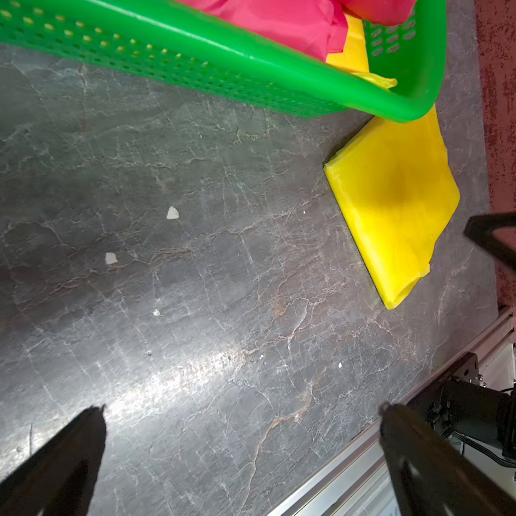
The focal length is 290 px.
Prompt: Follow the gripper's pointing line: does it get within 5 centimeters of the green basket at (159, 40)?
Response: No

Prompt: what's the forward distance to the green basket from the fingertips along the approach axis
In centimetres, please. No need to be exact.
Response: 6 centimeters

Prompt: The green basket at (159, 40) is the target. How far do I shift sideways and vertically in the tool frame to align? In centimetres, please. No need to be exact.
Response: 3 centimeters to the left, then 11 centimeters up

